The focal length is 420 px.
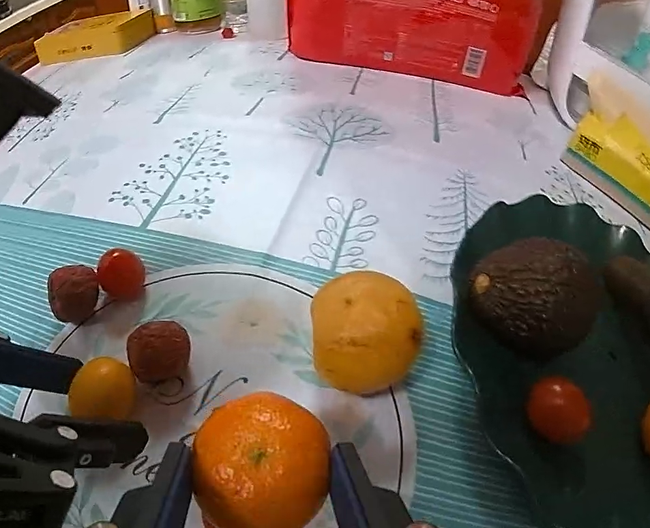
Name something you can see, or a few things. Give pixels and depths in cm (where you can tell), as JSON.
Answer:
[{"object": "tissue box", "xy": [627, 169]}, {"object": "red package", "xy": [416, 29], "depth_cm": 40.5}, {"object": "green leaf-shaped dish", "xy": [621, 490]}, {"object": "avocado", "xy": [535, 295], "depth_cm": 17.5}]

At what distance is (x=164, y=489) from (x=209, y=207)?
0.212 m

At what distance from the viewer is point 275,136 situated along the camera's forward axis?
1.094 ft

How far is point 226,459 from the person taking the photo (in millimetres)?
101

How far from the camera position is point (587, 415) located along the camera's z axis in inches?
6.21

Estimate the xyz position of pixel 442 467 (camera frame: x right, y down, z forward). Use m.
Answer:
(0.057, 0.089, 0.168)

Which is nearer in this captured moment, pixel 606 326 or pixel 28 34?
pixel 606 326

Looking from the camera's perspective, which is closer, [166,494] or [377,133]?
[166,494]

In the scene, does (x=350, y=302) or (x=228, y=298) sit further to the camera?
(x=228, y=298)

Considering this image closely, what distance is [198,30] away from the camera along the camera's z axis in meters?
0.546

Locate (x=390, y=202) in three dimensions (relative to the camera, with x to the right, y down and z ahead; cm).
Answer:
(4.6, -4.3, 28.5)

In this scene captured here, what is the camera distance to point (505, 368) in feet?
0.622

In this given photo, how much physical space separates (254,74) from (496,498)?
44.4cm

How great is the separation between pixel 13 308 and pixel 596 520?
34.1 centimetres

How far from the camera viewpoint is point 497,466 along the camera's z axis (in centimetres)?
17.0

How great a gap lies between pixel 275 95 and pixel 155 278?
0.804 ft

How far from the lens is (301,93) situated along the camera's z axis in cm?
39.7

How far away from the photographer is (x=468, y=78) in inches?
17.58
